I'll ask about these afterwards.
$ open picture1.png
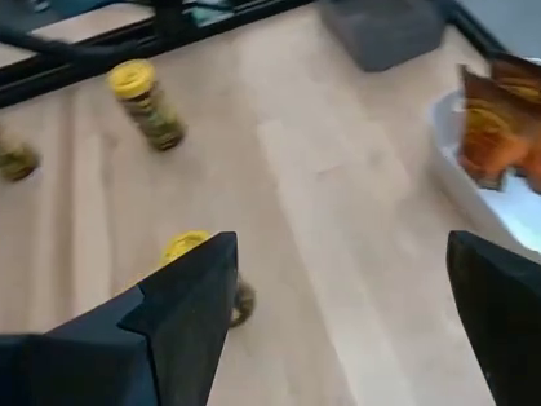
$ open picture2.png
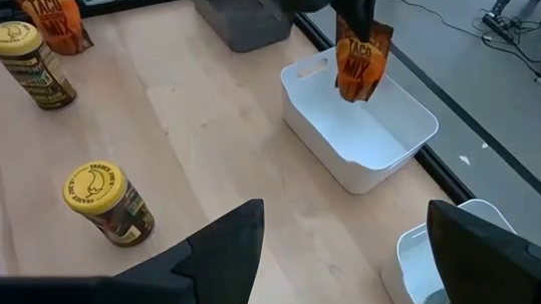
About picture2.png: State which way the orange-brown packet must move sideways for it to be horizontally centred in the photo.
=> left
